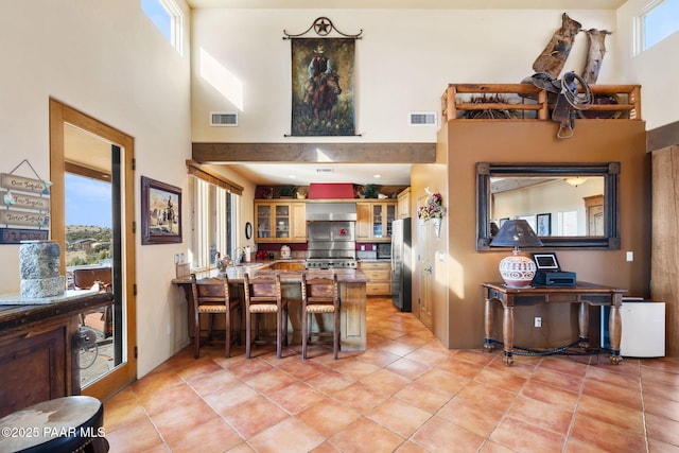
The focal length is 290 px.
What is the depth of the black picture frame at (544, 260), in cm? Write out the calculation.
Endpoints: (532, 254), (560, 269)
True span ≈ 38.4 cm
Span in the image = sqrt((560 - 532)^2 + (269 - 254)^2) = 32 px
Depth = focal length * true span / span in the image = 290 * 38.4 / 32 = 348.0 cm
